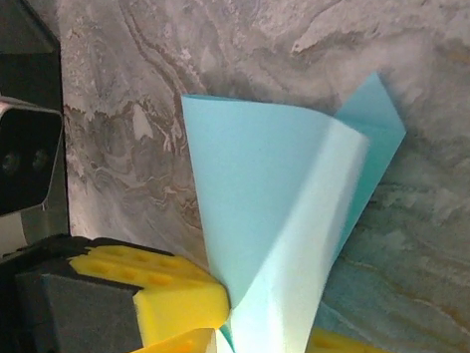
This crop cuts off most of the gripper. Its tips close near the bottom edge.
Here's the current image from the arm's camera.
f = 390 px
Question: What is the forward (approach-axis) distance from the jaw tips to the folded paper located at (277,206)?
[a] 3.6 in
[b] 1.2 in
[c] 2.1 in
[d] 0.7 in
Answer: [b] 1.2 in

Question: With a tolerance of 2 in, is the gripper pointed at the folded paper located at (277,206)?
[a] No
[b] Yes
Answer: [b] Yes

